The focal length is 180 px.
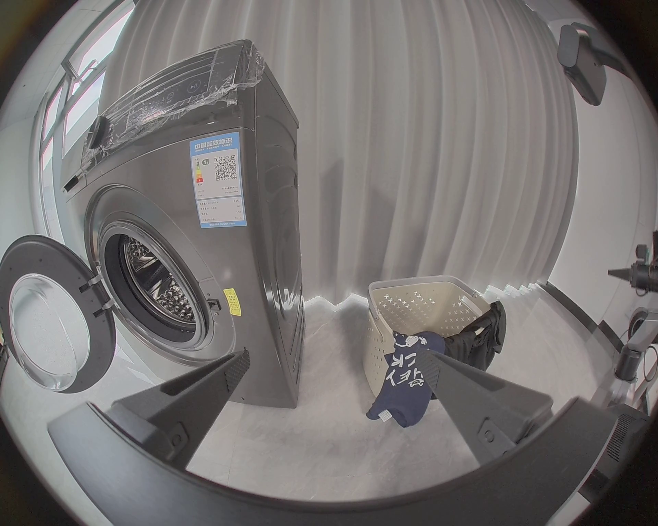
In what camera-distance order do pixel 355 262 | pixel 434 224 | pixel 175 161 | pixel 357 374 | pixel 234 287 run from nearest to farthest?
1. pixel 175 161
2. pixel 234 287
3. pixel 357 374
4. pixel 434 224
5. pixel 355 262

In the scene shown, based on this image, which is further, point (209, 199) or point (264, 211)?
point (264, 211)

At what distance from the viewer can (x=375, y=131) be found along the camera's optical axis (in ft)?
2.098

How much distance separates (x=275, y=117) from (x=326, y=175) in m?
0.490

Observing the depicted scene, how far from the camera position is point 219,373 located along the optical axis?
0.068m

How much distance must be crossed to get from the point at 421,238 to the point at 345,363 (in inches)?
26.34

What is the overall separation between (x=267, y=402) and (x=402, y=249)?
0.855 meters

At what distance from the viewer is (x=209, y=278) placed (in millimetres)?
244

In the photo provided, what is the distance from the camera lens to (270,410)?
471 millimetres

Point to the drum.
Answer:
(155,284)

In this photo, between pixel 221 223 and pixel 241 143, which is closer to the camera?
pixel 241 143

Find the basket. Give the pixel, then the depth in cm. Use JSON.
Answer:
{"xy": [425, 305], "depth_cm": 63.1}

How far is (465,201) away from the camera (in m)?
0.712

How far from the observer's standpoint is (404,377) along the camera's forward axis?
33.3cm

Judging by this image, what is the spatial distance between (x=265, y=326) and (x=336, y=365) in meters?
0.497

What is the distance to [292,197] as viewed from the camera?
448 mm

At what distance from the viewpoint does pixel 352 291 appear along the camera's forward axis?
40.75 inches

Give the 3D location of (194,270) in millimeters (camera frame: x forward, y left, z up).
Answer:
(242, 213, -14)

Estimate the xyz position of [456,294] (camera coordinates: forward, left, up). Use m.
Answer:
(0.572, -0.481, -0.121)
